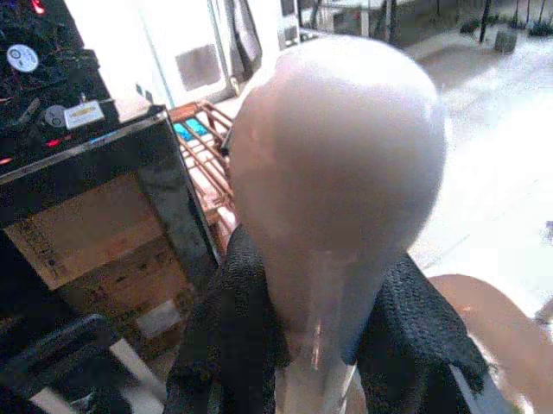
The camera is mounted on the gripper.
The scene depth at pixel 73,49 is 86.4 centimetres.
Comparing how far pixel 350,189 and pixel 54,336 are from the camera, the farther is pixel 54,336.
Pixel 144,124 lies at roughly 48.7 centimetres from the camera.
Looking at pixel 406,264 and pixel 208,192, the one further back is pixel 208,192.
